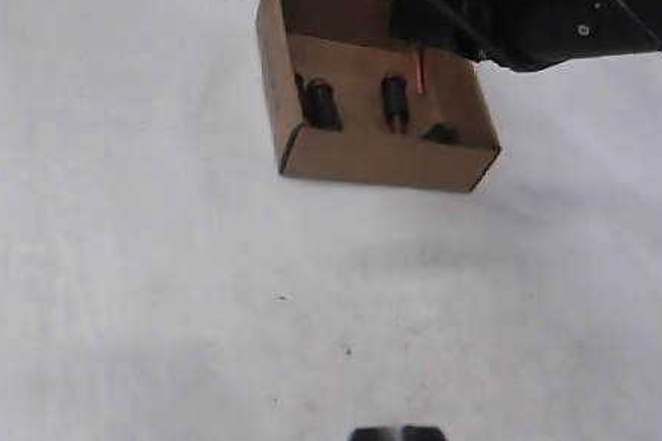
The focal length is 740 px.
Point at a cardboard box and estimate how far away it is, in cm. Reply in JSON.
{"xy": [370, 91], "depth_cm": 58.6}
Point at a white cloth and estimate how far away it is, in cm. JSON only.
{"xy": [632, 361], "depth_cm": 52.5}
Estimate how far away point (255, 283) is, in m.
0.445
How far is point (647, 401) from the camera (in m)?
0.509
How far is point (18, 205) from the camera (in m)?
0.417
